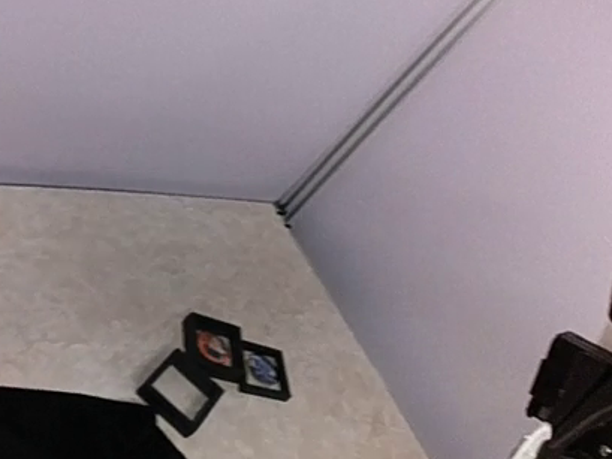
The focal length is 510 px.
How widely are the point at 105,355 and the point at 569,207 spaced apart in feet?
2.047

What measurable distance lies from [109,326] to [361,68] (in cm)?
51.3

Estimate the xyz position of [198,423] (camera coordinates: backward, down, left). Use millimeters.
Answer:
(-483, 191, 105)

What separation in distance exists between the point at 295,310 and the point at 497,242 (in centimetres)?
31.5

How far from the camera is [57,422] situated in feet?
1.293

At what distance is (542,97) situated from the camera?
2.314ft

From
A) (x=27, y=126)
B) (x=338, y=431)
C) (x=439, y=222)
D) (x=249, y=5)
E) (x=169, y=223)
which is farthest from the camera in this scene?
(x=439, y=222)

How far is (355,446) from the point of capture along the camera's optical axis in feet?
2.071

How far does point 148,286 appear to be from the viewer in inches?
23.26

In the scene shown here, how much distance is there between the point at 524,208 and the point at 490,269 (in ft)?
0.342

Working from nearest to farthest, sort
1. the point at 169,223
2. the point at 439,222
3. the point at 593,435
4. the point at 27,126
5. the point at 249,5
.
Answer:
the point at 593,435 < the point at 27,126 < the point at 249,5 < the point at 169,223 < the point at 439,222

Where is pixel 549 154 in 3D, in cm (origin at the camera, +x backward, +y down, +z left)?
(-70.0, -11.1, -35.2)

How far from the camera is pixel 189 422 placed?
0.478 metres

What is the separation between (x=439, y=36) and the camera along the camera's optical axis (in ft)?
2.580

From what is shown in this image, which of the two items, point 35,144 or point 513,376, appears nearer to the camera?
point 35,144

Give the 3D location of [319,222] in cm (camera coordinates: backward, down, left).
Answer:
(-94.5, -1.3, -2.4)

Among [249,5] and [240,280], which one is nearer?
[249,5]

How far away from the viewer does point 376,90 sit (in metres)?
0.830

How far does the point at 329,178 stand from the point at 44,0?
0.602 meters

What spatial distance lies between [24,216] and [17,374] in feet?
0.661

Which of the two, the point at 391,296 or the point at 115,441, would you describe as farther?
the point at 391,296

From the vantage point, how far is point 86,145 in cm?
59.1

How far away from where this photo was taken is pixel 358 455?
62.1cm
